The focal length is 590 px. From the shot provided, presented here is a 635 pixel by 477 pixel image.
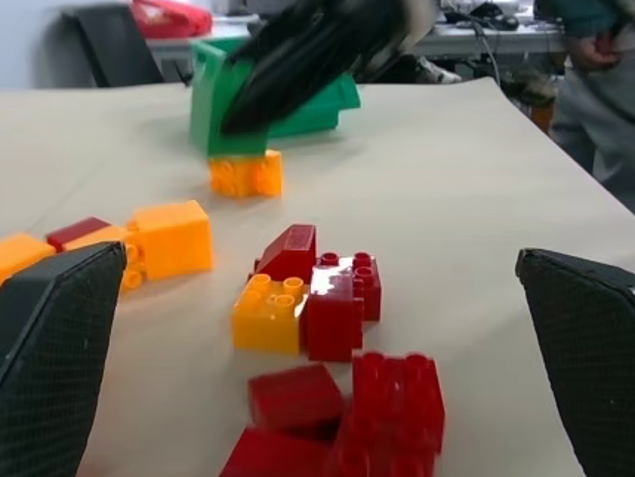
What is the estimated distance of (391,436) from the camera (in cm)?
19.1

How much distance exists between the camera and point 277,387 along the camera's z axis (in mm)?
217

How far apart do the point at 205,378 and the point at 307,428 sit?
0.067 meters

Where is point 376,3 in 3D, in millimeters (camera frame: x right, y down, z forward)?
(26, -105, 260)

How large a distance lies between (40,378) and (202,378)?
0.629 feet

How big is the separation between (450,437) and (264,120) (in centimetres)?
17.3

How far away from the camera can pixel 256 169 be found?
43.2 centimetres

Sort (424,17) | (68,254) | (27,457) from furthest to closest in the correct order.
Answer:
(424,17)
(68,254)
(27,457)

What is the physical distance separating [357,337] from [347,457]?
78 mm

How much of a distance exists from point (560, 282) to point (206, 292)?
0.245 metres

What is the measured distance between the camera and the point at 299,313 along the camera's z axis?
0.260 meters

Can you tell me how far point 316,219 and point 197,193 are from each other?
10.6 cm

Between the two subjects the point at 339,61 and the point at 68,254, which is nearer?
the point at 68,254

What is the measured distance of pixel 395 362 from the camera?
8.83 inches

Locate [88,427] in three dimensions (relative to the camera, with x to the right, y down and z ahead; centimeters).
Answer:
(-3.3, 2.7, 8.2)

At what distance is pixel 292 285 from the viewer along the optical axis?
28.1 centimetres

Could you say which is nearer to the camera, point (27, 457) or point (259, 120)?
point (27, 457)

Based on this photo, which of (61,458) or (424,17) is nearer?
(61,458)

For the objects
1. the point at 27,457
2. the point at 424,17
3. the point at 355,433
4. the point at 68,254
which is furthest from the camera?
the point at 424,17

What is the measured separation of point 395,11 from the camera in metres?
0.261

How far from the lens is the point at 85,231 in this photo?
0.305m

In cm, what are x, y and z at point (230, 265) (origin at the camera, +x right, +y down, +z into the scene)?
(-5.1, 1.6, 33.9)

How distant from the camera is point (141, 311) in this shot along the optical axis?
0.297 metres
